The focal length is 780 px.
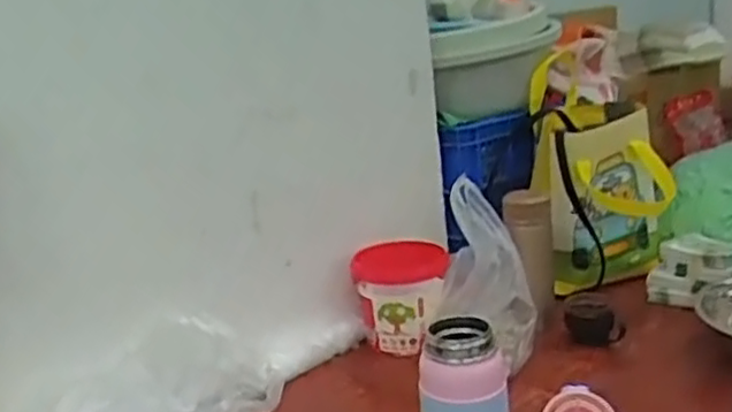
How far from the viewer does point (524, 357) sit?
3.193ft

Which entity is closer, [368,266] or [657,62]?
[368,266]

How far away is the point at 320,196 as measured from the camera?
1.057 metres

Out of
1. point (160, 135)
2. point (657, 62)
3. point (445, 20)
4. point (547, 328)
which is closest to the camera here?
point (160, 135)

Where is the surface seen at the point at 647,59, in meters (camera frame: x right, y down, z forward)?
(0.779, -0.406, 2.151)

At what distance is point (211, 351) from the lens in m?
0.894

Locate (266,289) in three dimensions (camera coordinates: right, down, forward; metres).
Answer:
(-0.143, 0.119, 1.112)

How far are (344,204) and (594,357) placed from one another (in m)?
0.392

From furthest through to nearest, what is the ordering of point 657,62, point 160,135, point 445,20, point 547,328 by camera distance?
point 657,62, point 445,20, point 547,328, point 160,135

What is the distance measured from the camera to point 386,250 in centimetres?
111.2

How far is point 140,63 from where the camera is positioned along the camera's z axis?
933 mm

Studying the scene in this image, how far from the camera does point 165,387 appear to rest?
2.860ft

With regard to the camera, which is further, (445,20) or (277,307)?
(445,20)

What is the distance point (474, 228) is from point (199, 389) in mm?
413

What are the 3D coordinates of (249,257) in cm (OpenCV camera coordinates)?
(-16.3, 7.1, 108.2)

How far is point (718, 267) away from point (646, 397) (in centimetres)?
31.2

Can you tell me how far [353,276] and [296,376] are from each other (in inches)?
6.44

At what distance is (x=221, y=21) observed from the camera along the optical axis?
0.824 meters

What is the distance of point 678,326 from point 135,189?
76.1 centimetres

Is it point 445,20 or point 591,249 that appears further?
point 445,20

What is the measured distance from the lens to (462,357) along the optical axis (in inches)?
28.71

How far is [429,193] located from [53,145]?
21.62 inches

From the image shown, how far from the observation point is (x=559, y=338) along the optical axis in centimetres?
106.8
